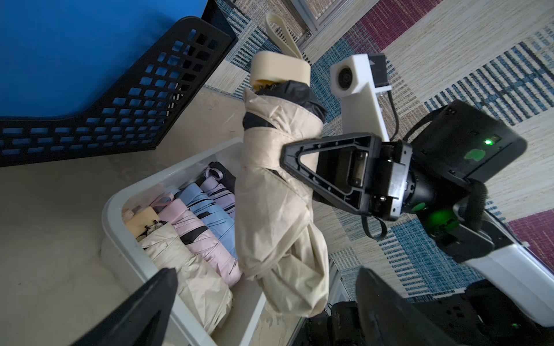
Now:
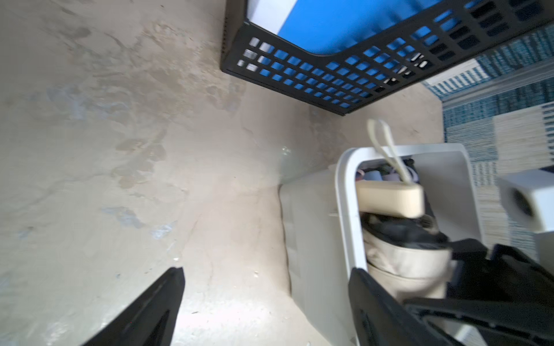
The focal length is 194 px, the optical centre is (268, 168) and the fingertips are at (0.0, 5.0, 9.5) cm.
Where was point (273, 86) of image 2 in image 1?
[40, 159]
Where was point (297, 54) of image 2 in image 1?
[36, 124]
